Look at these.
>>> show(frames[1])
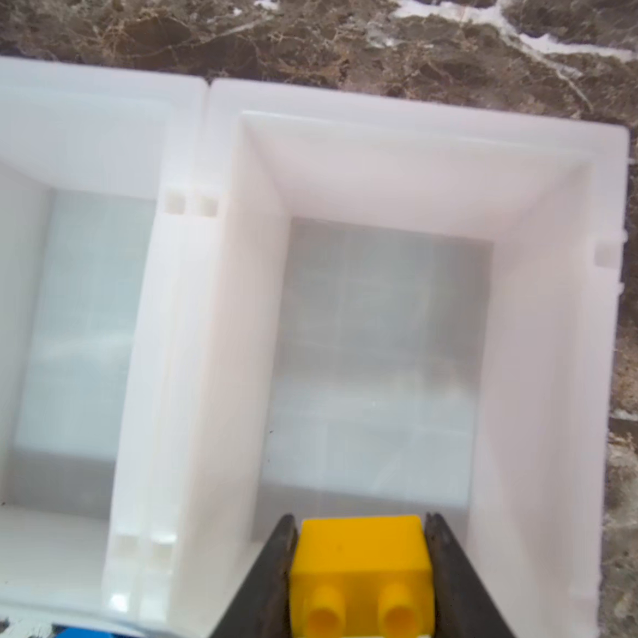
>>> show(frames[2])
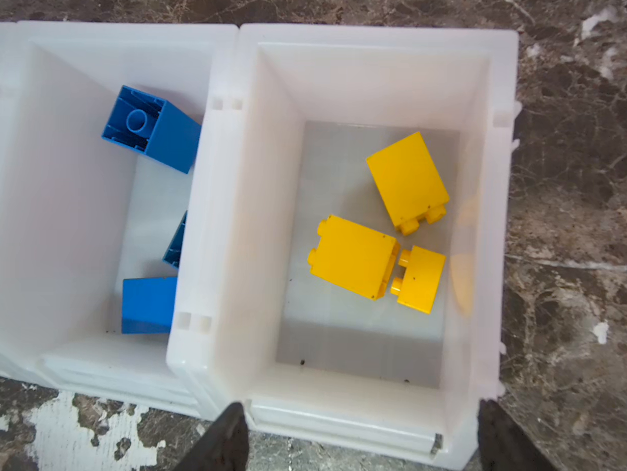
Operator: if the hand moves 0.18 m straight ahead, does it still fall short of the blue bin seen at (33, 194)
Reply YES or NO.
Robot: NO
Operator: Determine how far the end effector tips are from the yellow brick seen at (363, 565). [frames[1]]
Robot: roughly 0.024 m
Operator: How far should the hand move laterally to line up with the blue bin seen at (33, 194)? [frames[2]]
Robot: 0.167 m to the left
